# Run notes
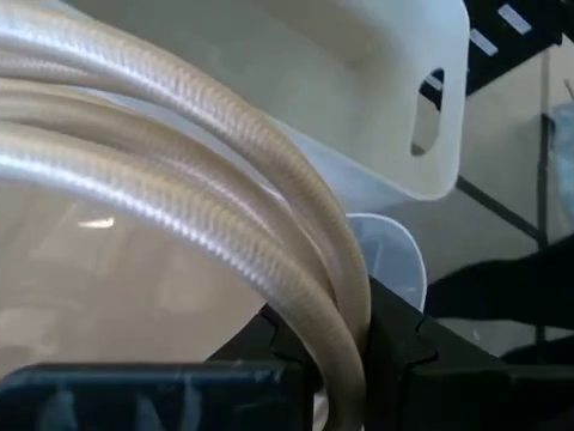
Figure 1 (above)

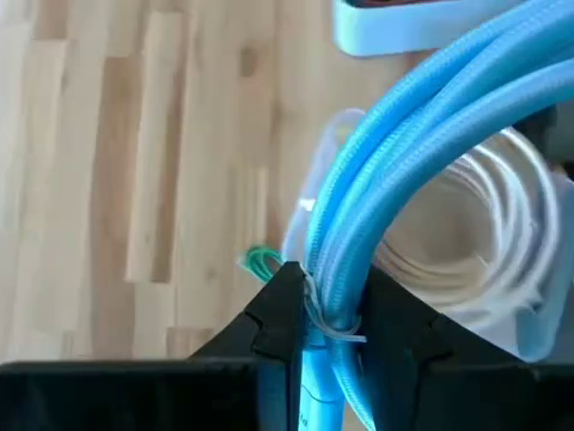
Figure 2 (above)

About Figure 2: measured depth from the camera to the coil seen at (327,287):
0.09 meters
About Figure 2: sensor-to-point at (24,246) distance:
0.38 meters
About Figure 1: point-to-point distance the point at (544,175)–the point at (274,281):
2.35 meters
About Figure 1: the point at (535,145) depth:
2.02 meters
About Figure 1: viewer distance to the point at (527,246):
1.75 meters
